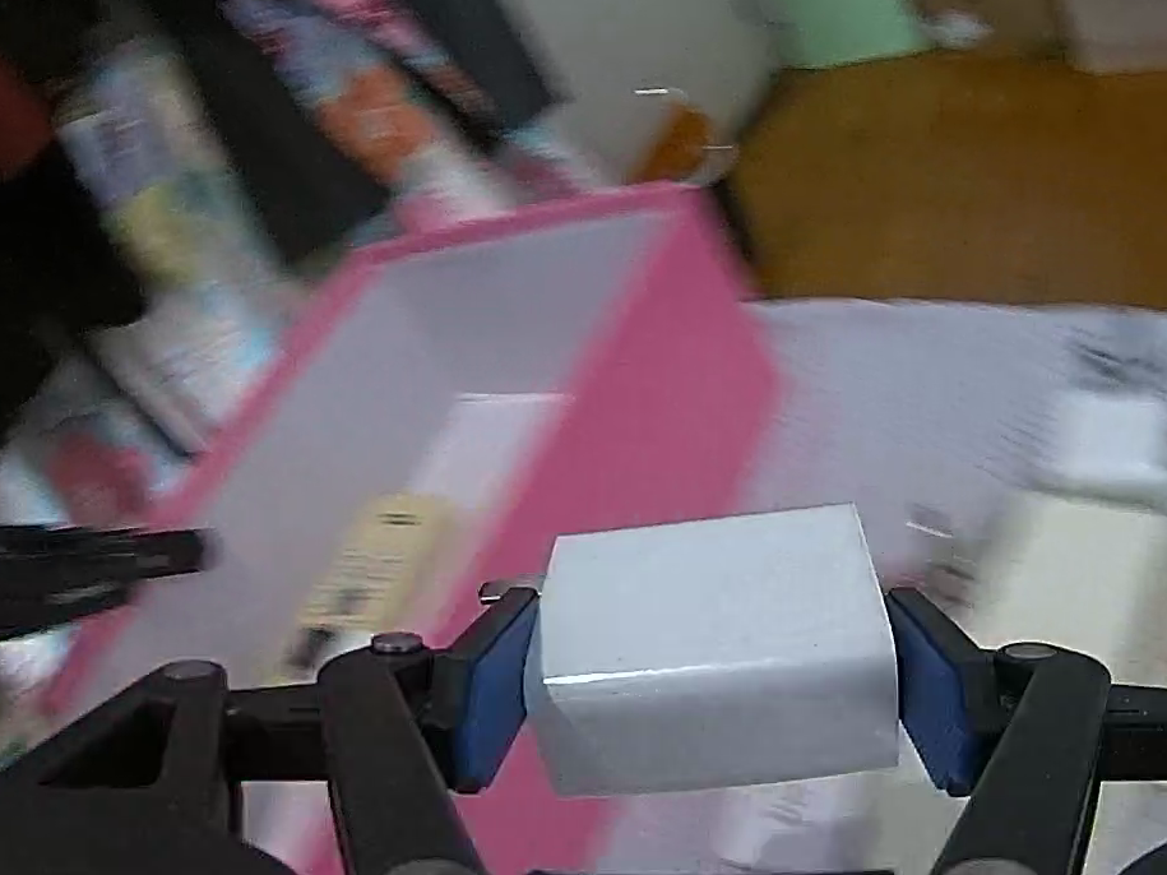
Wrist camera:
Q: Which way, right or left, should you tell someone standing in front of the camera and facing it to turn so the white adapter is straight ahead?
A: left
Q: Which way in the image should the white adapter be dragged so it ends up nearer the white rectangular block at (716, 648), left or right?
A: left
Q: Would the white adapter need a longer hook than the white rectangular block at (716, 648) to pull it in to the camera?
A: yes
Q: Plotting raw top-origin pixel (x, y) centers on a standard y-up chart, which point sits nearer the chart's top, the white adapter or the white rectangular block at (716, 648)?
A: the white rectangular block
